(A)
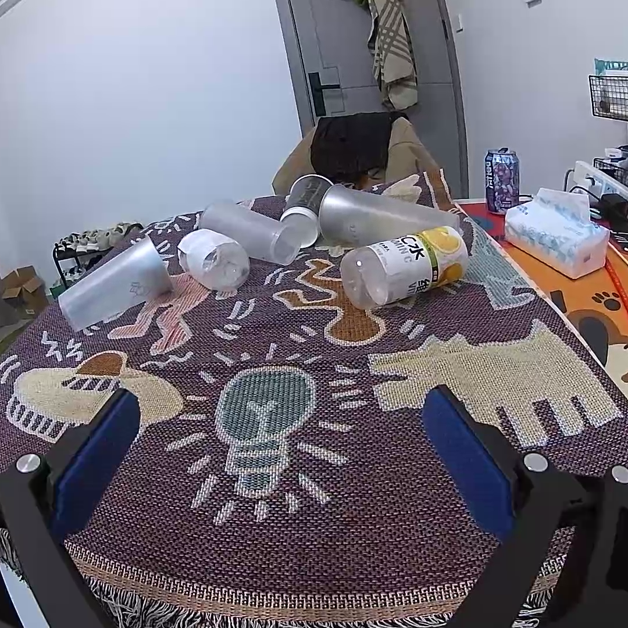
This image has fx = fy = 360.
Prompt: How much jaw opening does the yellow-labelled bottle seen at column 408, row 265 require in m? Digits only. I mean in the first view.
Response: 0.061

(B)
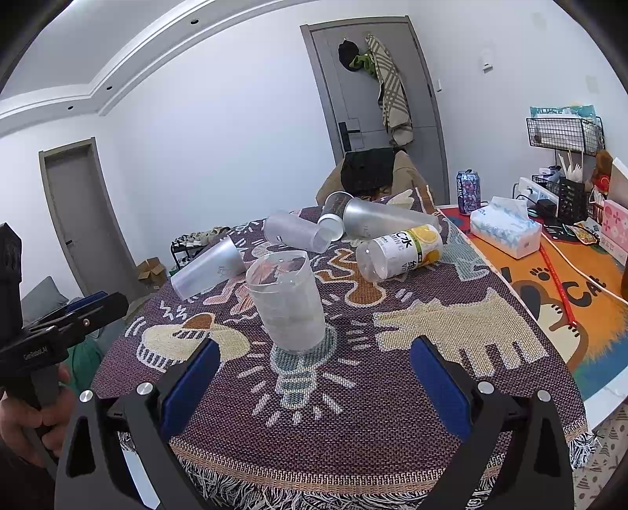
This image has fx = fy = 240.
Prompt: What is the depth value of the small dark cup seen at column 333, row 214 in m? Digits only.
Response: 0.528

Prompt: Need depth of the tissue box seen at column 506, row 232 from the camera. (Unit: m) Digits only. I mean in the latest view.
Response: 0.323

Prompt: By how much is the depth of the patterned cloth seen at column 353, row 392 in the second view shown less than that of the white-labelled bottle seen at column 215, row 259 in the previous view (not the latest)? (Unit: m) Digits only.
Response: 0.231

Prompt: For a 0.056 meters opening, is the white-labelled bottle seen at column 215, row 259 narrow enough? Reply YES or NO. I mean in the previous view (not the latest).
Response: NO

